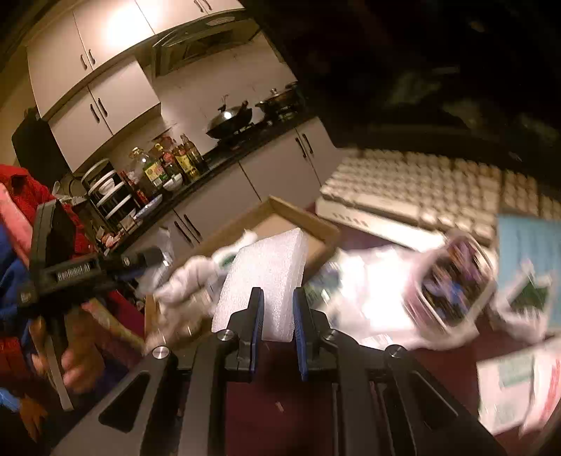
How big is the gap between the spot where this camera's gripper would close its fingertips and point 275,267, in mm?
19

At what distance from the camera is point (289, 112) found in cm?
129.5

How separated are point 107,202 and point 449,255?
1.442m

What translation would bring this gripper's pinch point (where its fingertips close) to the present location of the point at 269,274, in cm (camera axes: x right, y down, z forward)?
(-0.7, -1.3, 0.6)

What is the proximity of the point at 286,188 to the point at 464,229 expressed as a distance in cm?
104.1

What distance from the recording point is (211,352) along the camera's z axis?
0.220ft

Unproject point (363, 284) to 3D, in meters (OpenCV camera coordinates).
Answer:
(0.081, 0.045, 0.191)

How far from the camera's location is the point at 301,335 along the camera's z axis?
80 mm

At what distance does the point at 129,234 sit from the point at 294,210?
89.2cm

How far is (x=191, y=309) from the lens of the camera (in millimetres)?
245

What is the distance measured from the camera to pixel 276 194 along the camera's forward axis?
1144 millimetres

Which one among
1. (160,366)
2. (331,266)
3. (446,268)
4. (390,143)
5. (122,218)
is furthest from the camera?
(122,218)

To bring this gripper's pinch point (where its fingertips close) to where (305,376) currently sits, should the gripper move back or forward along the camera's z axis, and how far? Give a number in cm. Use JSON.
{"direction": "back", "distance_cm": 6.7}

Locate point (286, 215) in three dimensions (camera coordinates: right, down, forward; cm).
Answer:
(1.5, -3.7, 36.5)

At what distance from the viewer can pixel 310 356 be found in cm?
6.7

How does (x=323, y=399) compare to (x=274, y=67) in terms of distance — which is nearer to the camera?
(x=323, y=399)

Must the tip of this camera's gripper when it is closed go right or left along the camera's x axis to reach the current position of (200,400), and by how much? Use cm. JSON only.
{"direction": "left", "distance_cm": 2.3}

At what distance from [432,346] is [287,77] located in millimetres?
1911

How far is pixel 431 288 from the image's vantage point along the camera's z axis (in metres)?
0.133

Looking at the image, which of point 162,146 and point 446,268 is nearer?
point 446,268

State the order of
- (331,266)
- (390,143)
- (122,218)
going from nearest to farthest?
(331,266), (390,143), (122,218)

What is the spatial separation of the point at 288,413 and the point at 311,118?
1.298 meters

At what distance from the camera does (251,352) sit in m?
0.070

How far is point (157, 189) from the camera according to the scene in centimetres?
101.1

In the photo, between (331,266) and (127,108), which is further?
(127,108)

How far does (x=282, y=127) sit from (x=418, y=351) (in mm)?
1145

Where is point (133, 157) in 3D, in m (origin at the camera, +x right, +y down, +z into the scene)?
(-0.812, -0.446, 0.952)
